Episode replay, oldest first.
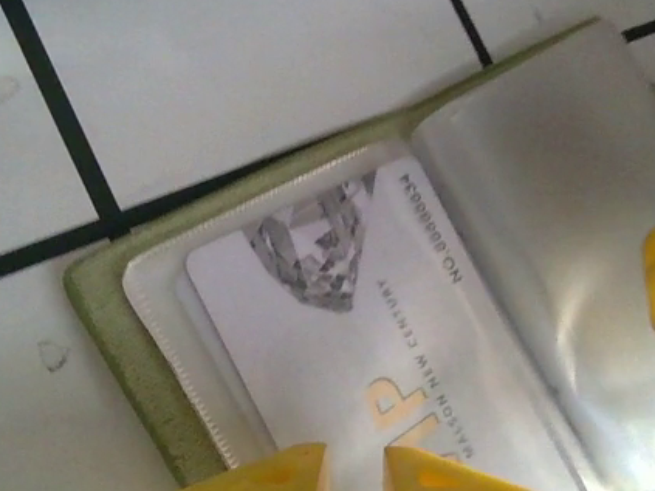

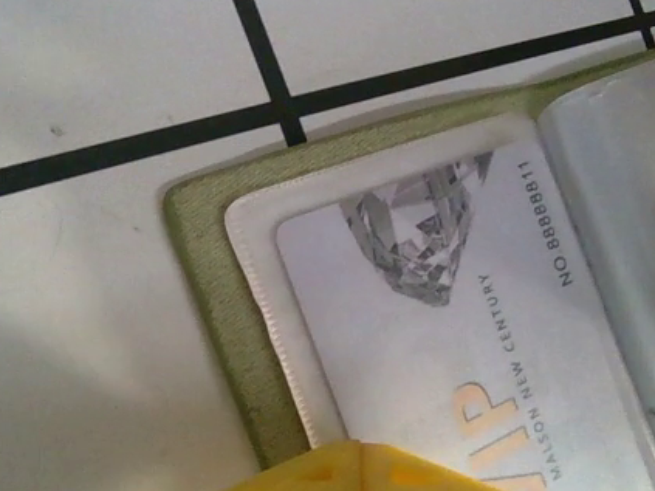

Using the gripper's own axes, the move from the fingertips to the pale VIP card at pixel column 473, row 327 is 2 centimeters to the right, 1 centimeter up and 2 centimeters forward.
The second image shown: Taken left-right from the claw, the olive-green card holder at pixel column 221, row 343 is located 2 centimeters to the left.
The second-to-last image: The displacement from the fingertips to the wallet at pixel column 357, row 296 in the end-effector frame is 0 centimeters to the right, 1 centimeter up and 3 centimeters forward.
